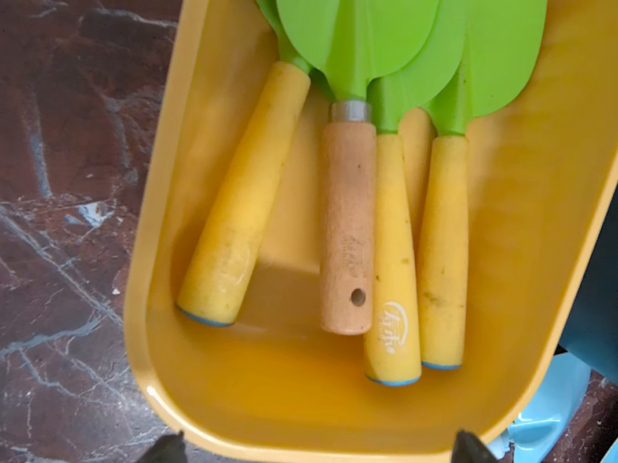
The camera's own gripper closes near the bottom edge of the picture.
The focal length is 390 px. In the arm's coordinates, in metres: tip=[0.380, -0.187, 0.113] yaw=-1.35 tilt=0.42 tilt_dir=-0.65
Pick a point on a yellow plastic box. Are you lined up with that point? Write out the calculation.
Yellow plastic box: at (263, 388)
Spot straight below the gripper: (252, 307)
Error right in the image ≈ -0.001 m
Error up in the image ≈ -0.020 m
Image right, in the arm's axes = (cos(yaw), sin(yaw)) = (cos(-1.35), sin(-1.35)) = (0.219, -0.976)
Image up, in the arm's axes = (-sin(yaw), cos(yaw)) = (0.976, 0.219)
Move = error right * image right + error up * image up = -0.001 * (0.219, -0.976) + (-0.020) * (0.976, 0.219) = (-0.020, -0.003) m
New position = tip + move = (0.380, -0.187) + (-0.020, -0.003) = (0.360, -0.190) m
Distance to move = sqrt((-0.020)^2 + (-0.003)^2) = 0.02022 m
Lined up (within 0.02 m)? 0.02022 >= 0.02, so no
